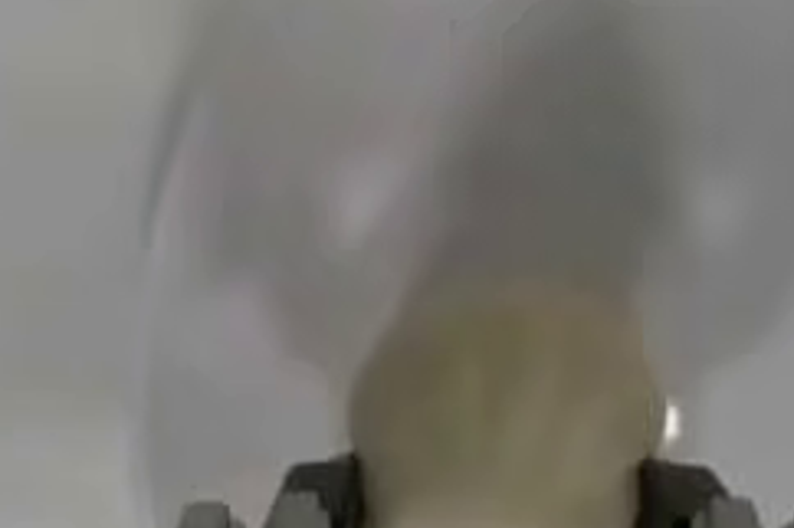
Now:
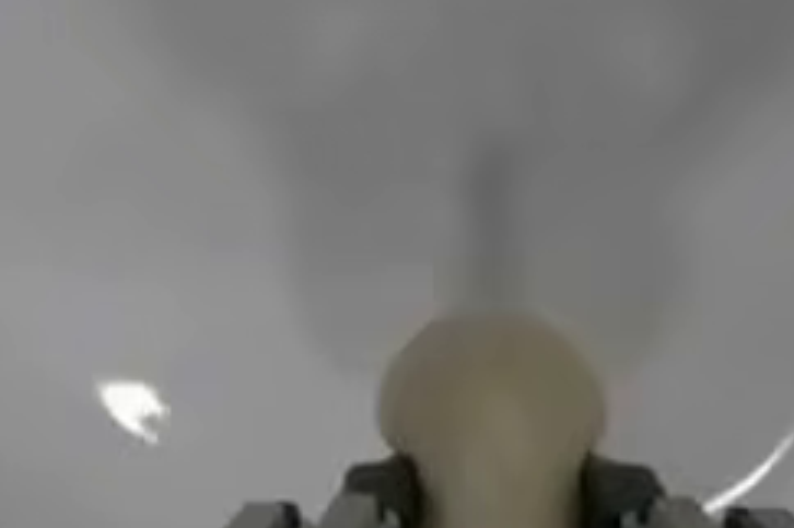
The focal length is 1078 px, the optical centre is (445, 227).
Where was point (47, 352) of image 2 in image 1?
out of view
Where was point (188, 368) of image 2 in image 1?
out of view
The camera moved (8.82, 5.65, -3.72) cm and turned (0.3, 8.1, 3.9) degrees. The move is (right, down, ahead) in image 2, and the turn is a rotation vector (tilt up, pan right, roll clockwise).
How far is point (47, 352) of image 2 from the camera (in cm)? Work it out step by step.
Match in image 1: out of view, so can't triangulate
Depth by eye ≈ 28.8 cm
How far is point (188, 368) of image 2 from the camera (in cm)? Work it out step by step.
Match in image 1: out of view, so can't triangulate
Depth by eye ≈ 29.5 cm
